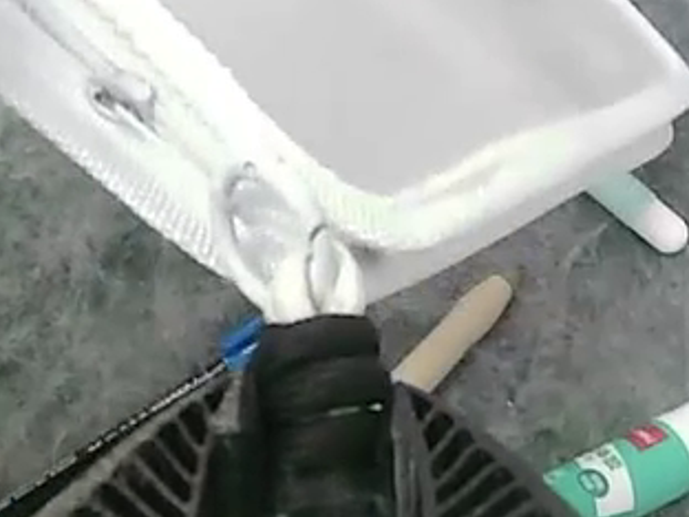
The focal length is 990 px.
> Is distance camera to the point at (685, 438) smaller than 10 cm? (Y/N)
N
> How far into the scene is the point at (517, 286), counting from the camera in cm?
27.6
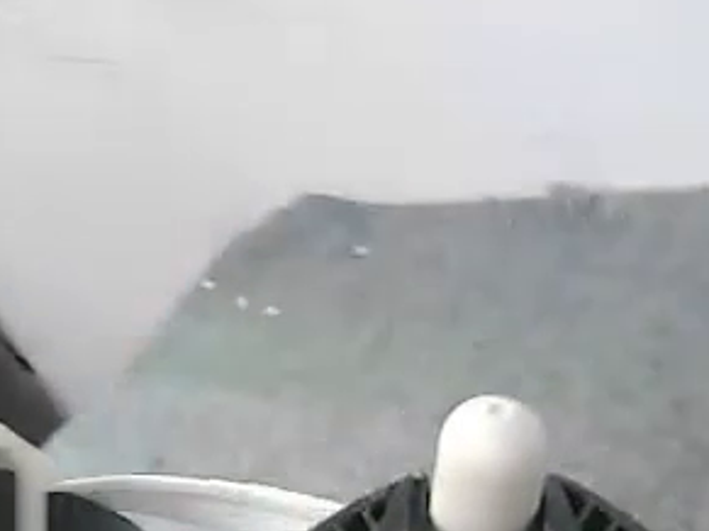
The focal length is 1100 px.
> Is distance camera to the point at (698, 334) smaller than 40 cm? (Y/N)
N
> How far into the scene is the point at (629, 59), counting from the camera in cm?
56.7
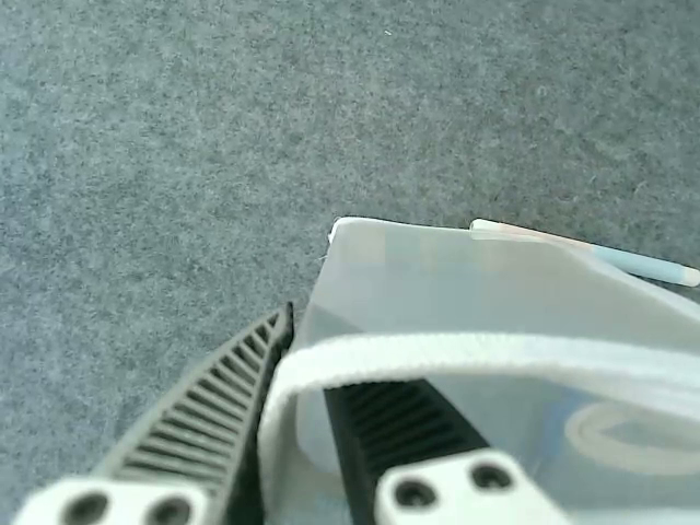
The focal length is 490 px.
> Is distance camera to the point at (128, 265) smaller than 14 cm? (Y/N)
N
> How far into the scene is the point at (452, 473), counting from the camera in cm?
7.2
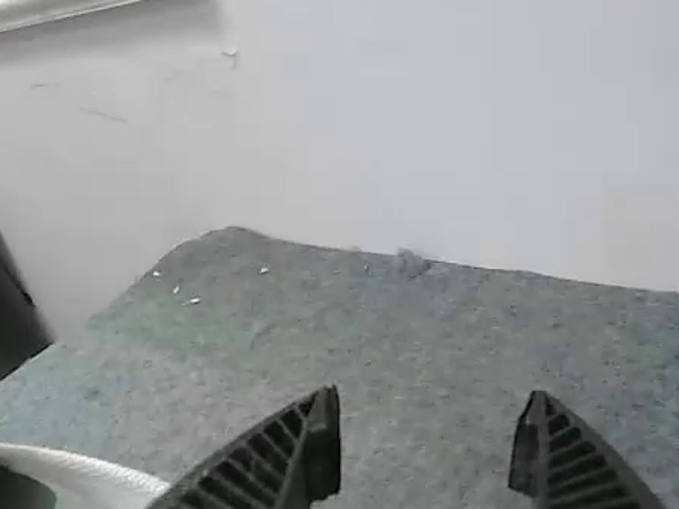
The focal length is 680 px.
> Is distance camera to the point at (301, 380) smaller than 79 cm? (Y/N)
Y
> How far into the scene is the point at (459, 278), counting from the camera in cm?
54.4
